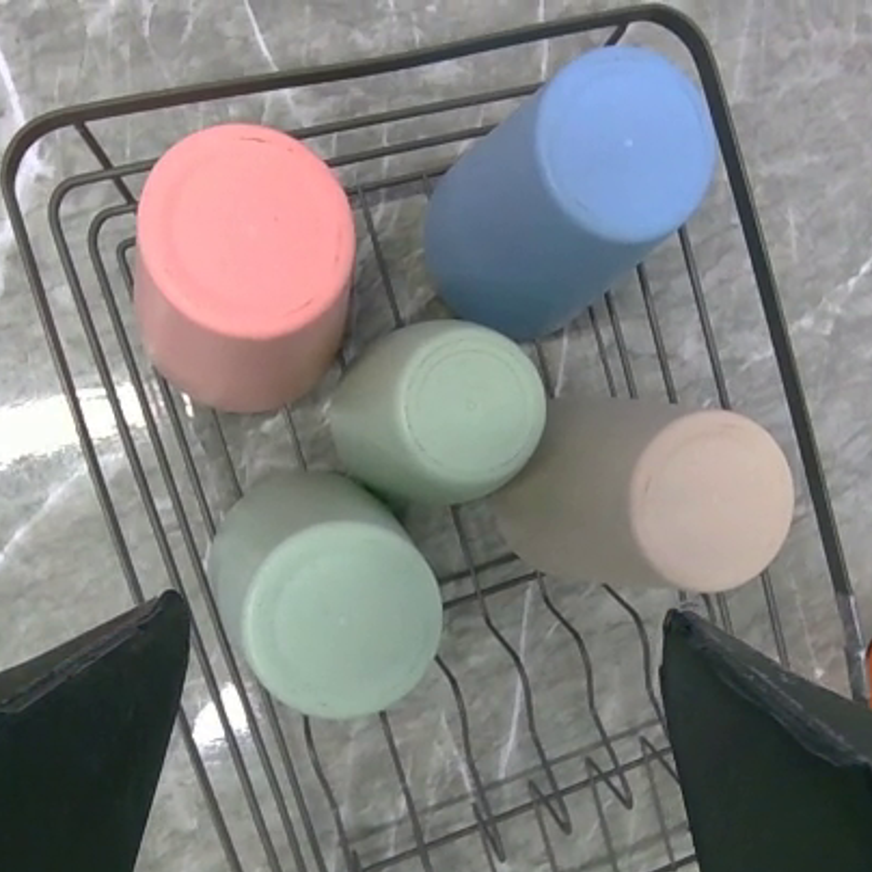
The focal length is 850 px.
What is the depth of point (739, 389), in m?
0.449
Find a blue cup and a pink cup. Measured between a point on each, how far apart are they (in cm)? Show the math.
Blue cup: pixel (562, 199), depth ≈ 25.8 cm
Pink cup: pixel (247, 225), depth ≈ 23.7 cm
Difference in the image plane ≈ 9.3 cm
Depth difference = 25.8 − 23.7 = 2.1 cm
Straight-line distance = √(difference in the image plane² + depth difference²) = √(9.3² + 2.1²) = 9.5 cm
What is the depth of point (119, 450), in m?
0.380
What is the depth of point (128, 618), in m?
0.133
